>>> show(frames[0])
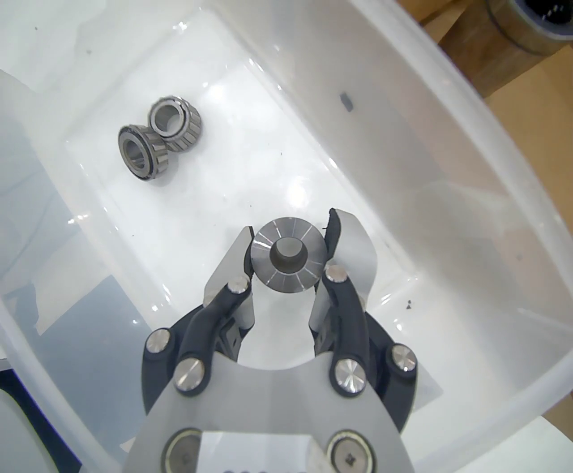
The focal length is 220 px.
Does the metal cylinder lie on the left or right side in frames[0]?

right

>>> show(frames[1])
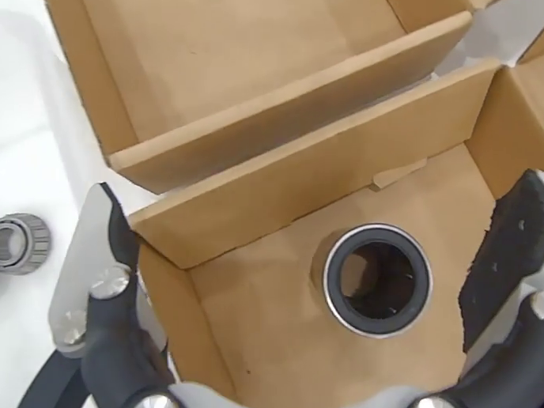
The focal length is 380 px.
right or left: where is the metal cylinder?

right

